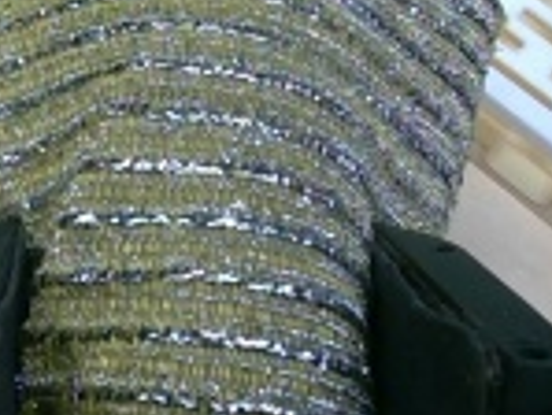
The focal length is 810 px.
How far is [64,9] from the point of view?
0.331ft

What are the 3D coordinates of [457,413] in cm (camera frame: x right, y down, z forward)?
(1.6, 1.9, 7.8)

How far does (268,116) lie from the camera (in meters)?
0.095

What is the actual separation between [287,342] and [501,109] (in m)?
0.140

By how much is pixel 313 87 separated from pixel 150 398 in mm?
42

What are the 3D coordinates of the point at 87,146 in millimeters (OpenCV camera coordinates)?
(-22, -7, 91)

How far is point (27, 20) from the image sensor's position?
10.3 cm

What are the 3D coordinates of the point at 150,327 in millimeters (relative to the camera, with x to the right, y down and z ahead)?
(-13, 13, 83)

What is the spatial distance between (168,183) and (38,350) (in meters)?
0.023

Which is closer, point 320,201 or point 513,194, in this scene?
point 320,201

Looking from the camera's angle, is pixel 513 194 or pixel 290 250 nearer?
pixel 290 250

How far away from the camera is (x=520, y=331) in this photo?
0.257 feet

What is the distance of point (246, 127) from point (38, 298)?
30 millimetres

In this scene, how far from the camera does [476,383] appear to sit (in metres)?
0.075

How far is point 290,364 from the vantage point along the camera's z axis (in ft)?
0.280

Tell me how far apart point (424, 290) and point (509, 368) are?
1.6 centimetres

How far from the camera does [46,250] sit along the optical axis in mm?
88

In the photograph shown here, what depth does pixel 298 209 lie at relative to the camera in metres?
0.092

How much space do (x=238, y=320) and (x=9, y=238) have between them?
27 mm

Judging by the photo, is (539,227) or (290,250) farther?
(539,227)

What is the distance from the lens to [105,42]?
9.7 cm
